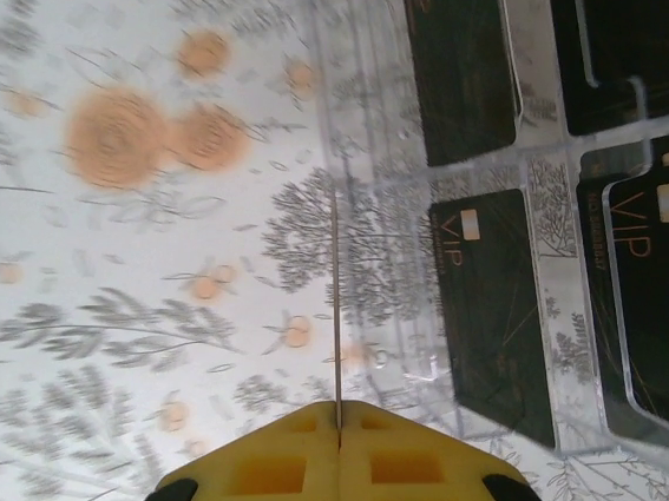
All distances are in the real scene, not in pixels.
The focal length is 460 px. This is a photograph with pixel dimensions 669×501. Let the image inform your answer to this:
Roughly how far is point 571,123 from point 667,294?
5.8 centimetres

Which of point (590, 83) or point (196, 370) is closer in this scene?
point (590, 83)

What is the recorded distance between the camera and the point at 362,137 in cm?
21.3

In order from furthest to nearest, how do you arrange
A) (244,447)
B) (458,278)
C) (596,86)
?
(458,278) → (596,86) → (244,447)

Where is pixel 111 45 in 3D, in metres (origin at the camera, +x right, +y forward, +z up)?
(-0.101, 0.206, 0.093)

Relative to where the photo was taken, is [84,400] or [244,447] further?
[84,400]

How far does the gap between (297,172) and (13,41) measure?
14.0 cm

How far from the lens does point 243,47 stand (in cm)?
20.9

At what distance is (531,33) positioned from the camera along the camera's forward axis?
5.88 inches

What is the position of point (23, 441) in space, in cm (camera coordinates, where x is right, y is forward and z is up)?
(-14.4, 21.0, -8.8)

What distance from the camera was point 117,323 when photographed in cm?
21.1

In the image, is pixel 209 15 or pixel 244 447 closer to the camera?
pixel 244 447

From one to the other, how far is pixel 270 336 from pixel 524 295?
11.5 cm

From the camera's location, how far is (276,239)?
0.213m

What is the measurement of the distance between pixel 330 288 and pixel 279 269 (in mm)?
26

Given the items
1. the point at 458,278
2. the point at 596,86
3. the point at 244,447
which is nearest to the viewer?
the point at 244,447

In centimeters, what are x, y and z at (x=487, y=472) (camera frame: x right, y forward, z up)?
(2.1, 6.3, -3.1)

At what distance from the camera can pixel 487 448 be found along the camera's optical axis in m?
0.223

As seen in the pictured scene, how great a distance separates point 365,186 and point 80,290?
0.139 meters

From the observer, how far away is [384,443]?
0.072 m

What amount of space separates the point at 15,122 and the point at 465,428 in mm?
252

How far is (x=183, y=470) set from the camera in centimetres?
6.6

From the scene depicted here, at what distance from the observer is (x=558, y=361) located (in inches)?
5.87
